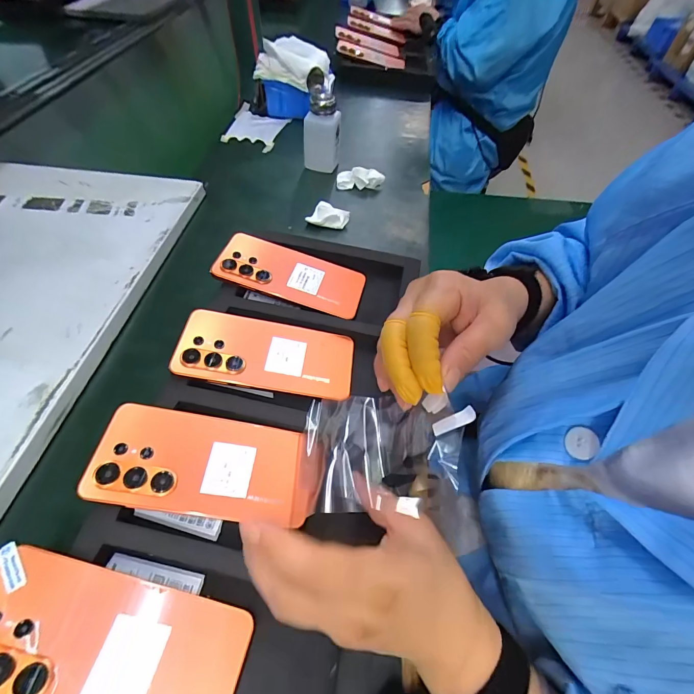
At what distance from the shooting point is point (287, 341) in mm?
367

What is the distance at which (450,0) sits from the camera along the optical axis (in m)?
1.727

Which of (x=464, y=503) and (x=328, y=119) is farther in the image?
(x=328, y=119)

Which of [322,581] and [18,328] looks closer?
[322,581]

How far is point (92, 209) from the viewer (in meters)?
0.491

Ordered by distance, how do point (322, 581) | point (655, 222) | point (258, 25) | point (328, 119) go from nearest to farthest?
point (322, 581) → point (655, 222) → point (328, 119) → point (258, 25)

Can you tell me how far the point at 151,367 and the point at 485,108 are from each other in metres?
1.142

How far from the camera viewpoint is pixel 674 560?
0.148 metres

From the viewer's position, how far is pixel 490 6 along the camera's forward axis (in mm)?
888

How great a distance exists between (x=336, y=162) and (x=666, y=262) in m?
0.533

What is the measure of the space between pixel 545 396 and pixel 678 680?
14.3cm

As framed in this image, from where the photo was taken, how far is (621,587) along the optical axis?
0.164 metres

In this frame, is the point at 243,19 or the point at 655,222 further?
the point at 243,19

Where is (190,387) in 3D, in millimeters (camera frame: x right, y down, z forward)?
(-145, 37, 330)

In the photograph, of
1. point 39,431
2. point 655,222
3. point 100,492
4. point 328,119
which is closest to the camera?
point 655,222

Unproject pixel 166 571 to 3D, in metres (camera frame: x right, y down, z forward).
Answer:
(-0.134, 0.166, 0.265)

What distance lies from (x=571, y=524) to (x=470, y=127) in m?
1.177

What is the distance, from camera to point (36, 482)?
293 millimetres

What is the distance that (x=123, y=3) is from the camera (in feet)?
3.348

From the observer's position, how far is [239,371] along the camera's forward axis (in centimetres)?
33.7

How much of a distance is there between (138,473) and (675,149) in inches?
16.78

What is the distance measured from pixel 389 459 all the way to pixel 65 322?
1.193ft

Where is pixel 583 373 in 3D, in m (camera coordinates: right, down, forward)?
(0.151, 0.017, 0.229)
